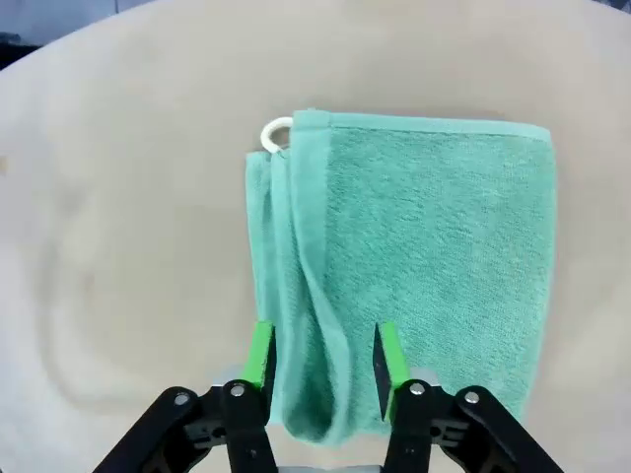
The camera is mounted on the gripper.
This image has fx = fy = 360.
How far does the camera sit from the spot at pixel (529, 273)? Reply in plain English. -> From where the picture was taken, the spot at pixel (529, 273) is about 179mm away.
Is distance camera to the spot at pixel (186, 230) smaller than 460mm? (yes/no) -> Yes.
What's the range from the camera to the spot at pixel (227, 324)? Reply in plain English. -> From where the picture was taken, the spot at pixel (227, 324) is about 224mm away.
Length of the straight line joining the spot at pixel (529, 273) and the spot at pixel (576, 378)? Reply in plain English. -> The Euclidean distance from the spot at pixel (529, 273) to the spot at pixel (576, 378) measures 107mm.
